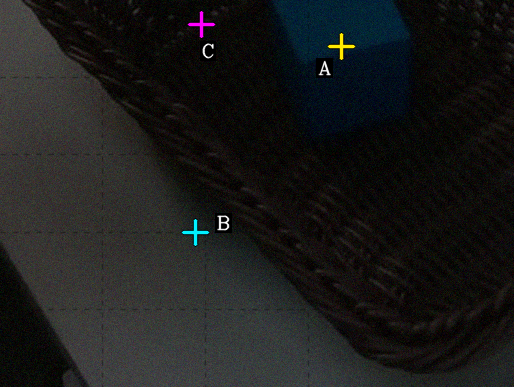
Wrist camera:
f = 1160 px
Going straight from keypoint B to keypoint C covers 12.5 centimeters.
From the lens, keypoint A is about 47.3 centimeters away.
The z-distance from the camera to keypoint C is 57.0 centimeters.
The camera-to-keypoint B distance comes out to 49.5 centimeters.
